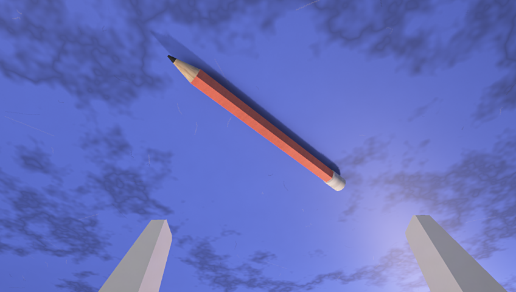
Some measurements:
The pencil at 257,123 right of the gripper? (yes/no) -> no
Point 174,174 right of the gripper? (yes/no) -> no
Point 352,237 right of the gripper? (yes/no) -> yes
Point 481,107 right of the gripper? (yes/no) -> yes
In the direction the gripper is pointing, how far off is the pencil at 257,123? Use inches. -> 2.7in
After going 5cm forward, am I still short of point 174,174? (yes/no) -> yes
